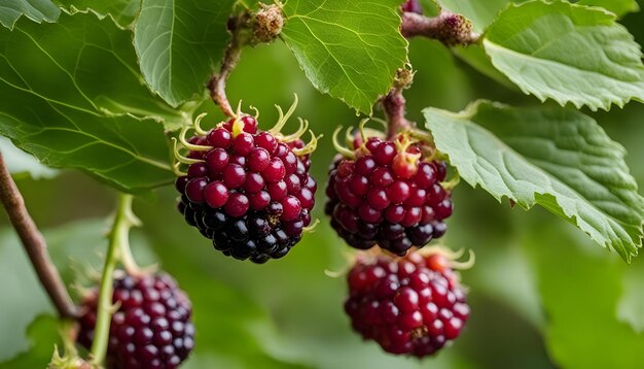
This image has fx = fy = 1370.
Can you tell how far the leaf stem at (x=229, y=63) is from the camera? 0.216 meters.
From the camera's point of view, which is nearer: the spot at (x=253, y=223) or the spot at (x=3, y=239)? The spot at (x=253, y=223).
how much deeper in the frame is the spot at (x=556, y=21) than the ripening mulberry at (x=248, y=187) 0.032 meters.
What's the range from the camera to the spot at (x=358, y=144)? 0.225 meters.
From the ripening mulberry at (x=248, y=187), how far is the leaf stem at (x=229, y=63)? 0.024 meters.
